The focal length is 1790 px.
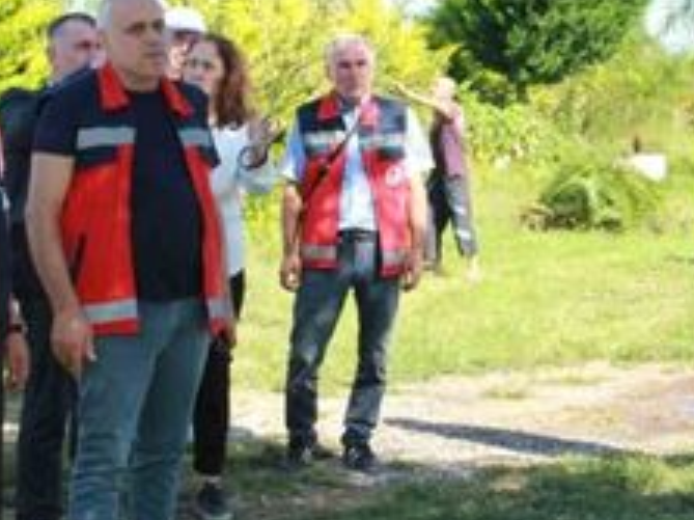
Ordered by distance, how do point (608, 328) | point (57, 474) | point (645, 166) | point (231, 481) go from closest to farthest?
point (57, 474) → point (231, 481) → point (608, 328) → point (645, 166)

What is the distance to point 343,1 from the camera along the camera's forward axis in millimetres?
24941

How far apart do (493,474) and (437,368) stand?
3469 mm

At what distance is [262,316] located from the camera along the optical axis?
14106 mm

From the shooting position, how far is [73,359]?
533cm

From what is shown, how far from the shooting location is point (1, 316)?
17.4ft

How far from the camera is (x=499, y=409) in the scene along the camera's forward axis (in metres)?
10.4

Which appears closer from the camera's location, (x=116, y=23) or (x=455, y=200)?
(x=116, y=23)

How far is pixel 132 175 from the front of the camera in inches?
216

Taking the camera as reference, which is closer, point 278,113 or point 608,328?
point 608,328

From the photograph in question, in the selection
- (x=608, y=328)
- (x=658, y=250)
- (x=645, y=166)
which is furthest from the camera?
(x=645, y=166)

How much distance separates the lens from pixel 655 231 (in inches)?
881

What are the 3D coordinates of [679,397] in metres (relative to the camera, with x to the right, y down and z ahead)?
(2.00, 0.82, 10.71)

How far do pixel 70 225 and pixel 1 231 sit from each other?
0.20 metres

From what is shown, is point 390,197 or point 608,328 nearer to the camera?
point 390,197

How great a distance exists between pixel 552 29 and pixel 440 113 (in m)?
22.3

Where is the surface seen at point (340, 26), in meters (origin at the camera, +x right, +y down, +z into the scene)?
(-0.08, -2.99, 22.81)

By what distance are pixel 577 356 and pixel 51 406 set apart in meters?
6.08

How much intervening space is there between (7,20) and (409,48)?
11161 millimetres

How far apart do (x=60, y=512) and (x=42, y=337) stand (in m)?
0.67

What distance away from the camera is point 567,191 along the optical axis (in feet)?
74.3

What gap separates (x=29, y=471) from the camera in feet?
22.0

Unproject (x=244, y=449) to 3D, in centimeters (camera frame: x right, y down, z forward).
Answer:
(-50, 92, 879)
